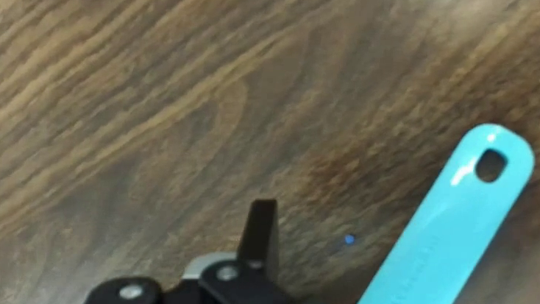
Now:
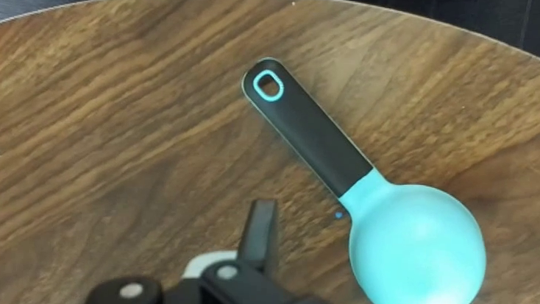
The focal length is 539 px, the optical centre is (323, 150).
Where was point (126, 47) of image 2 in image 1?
[63, 8]
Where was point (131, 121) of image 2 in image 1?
[80, 109]
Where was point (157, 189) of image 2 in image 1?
[119, 196]
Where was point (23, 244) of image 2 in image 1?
out of view
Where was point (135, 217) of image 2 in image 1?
[97, 230]
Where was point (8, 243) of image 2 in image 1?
out of view
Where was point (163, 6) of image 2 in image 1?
out of view
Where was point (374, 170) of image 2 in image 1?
moved
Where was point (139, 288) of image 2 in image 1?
on the gripper
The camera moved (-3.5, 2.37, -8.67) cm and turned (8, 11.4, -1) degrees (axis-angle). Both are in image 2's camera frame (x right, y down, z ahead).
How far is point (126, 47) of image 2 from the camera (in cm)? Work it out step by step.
In image 1: (63, 8)
Lens distortion: small
Without the rotation = (63, 8) rotated by (-8, -11.4, 1) degrees = (-73, 68)
Disparity in x = -73 - 126 = -199 px
Pixels from centre = -73 - 323 = -396 px
Depth = (focal length · move right - pixels from centre · move ahead) / disparity = (539 · (-3.5) - (-396) · (-8.67)) / (-199) = (-1886.5 - 3433.32) / (-199) = -5319.82 / (-199) = 26.7 cm
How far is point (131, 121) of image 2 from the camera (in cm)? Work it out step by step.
In image 1: (80, 109)
Lens distortion: small
Without the rotation = (80, 109) rotated by (-8, -11.4, 1) degrees = (-63, 178)
Disparity in x = -63 - 131 = -194 px
Pixels from centre = -63 - 323 = -386 px
Depth = (focal length · move right - pixels from centre · move ahead) / disparity = (539 · (-3.5) - (-386) · (-8.67)) / (-194) = (-1886.5 - 3346.62) / (-194) = -5233.12 / (-194) = 27.0 cm
